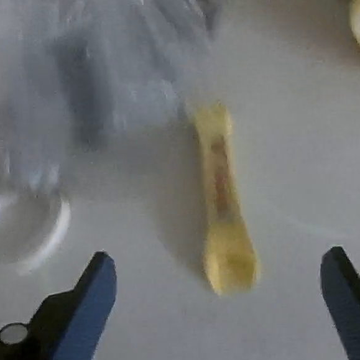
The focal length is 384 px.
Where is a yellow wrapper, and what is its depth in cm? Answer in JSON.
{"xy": [220, 191], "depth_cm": 14.2}
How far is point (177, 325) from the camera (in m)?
0.14
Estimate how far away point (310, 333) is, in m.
0.14
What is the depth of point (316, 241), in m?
0.14
